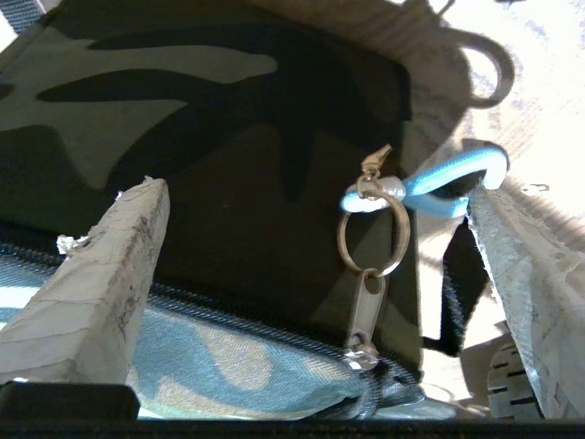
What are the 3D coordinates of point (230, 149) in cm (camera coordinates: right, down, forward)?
(-2.5, -2.9, 16.1)

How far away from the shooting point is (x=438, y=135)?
26.5 centimetres

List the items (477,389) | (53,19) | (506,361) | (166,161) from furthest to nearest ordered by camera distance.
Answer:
(477,389) > (506,361) > (53,19) > (166,161)

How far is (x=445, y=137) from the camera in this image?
0.266 meters

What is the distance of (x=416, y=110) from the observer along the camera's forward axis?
0.253m

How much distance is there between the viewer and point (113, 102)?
0.168 metres

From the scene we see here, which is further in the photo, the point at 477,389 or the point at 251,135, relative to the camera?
the point at 477,389

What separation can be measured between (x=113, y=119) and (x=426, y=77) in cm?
17.6

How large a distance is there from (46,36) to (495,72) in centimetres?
23.8

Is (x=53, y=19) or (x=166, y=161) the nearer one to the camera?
(x=166, y=161)

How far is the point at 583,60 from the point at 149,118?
0.732 feet

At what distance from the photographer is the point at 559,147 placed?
9.91 inches

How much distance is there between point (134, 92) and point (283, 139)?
0.069 metres

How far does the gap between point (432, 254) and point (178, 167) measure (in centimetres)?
28.0

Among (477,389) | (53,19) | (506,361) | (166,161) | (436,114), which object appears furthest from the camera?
(477,389)

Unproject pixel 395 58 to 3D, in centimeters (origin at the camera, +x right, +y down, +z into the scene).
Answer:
(6.0, -9.3, 22.8)

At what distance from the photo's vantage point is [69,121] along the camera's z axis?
0.162 meters

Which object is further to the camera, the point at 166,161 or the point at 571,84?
the point at 571,84

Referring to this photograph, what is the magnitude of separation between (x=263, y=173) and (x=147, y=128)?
0.169 feet

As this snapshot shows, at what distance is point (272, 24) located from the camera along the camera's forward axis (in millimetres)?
219

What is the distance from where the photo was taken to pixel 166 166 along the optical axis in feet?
0.506

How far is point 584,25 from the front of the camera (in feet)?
0.641

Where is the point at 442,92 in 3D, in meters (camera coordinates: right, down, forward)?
(0.091, -0.077, 0.240)
